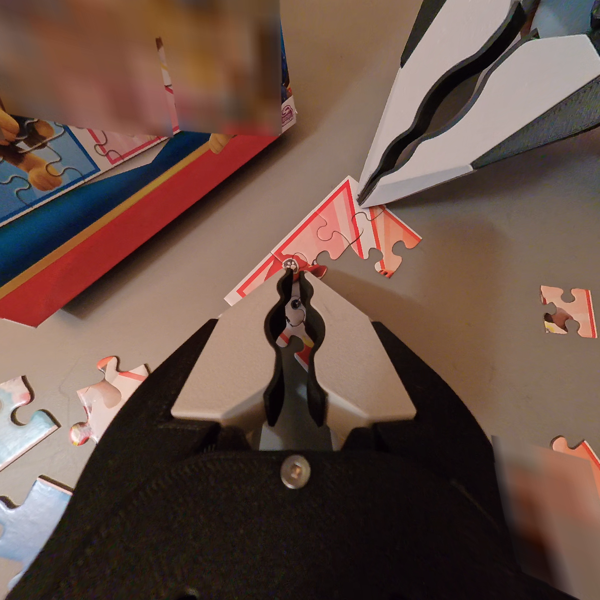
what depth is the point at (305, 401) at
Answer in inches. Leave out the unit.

5.6

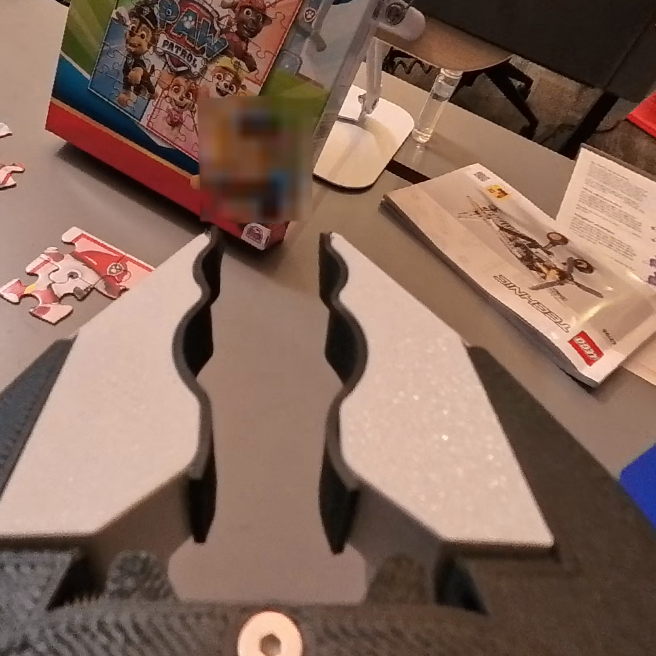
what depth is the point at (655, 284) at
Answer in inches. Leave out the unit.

17.9

